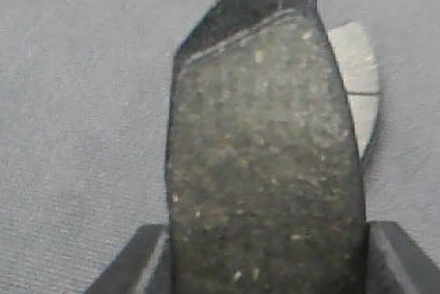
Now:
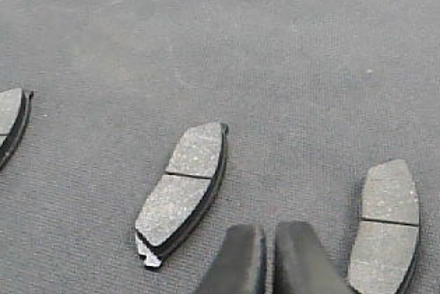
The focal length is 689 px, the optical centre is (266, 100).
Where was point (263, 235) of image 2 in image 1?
moved
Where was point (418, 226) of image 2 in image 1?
[378, 94]
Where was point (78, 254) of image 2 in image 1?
[1, 148]
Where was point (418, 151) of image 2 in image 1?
[375, 11]
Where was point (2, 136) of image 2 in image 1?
out of view
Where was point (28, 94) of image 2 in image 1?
out of view
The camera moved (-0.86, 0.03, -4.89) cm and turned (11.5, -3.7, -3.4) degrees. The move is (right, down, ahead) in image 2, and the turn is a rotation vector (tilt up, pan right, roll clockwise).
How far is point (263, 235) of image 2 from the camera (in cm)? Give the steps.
Match in image 1: it moved, so can't triangulate
Depth ~ 11.0 cm
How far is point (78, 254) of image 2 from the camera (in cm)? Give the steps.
Match in image 1: (1, 148)
Lens distortion: small
Corrected for the turn = (1, 148) rotated by (-11.5, 3.7, 3.4) degrees = (37, 273)
Disparity in x = 37 - 78 = -41 px
Pixels from centre = 37 - 266 = -229 px
Depth = (focal length * move right - pixels from centre * move ahead) / disparity = (689 * (-0.86) - (-229) * (-4.89)) / (-41) = (-592.54 - 1119.81) / (-41) = -1712.35 / (-41) = 41.8 cm
